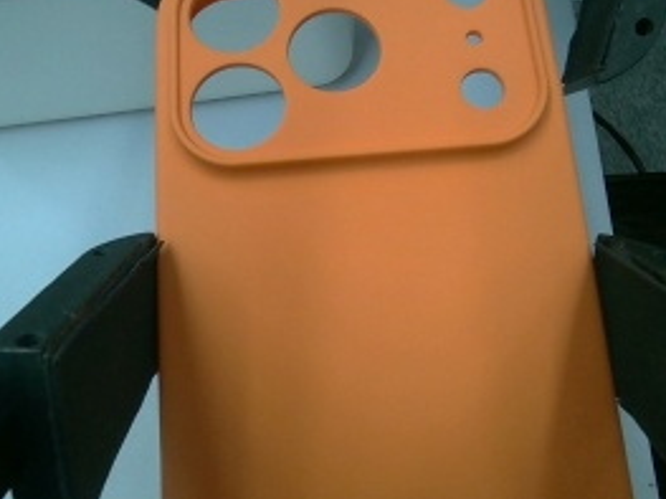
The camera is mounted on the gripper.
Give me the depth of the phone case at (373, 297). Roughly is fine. 3 inches
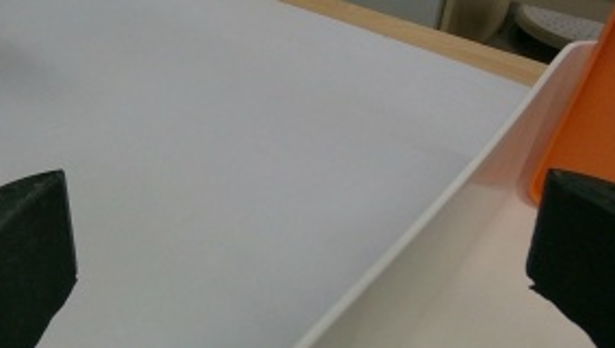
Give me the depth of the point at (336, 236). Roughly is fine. 11 inches
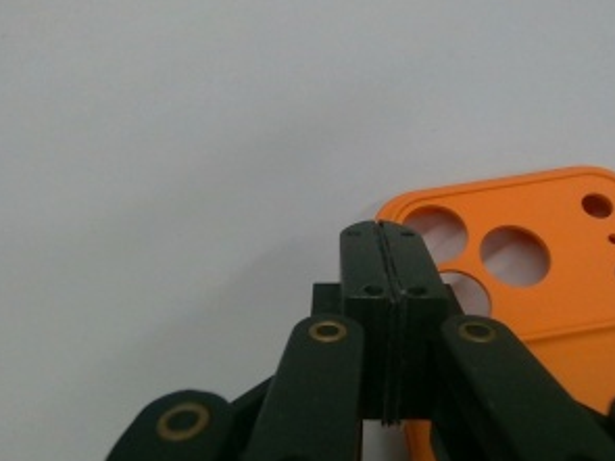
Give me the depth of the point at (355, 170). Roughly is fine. 6 inches
